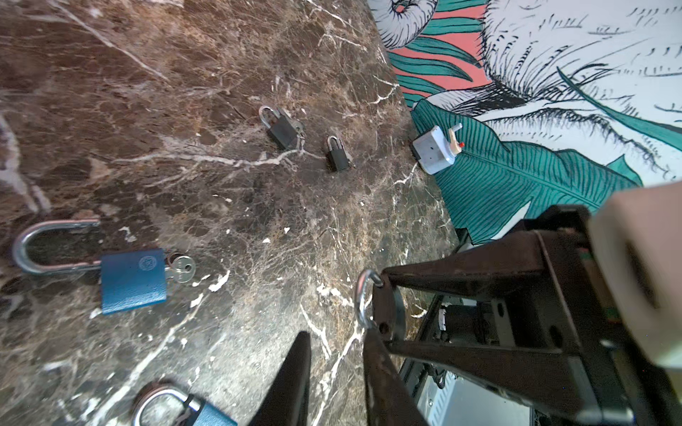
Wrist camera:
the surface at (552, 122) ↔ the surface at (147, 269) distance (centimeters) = 70.9
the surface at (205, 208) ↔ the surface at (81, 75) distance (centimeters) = 12.5
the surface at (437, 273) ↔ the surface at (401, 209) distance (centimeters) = 34.4
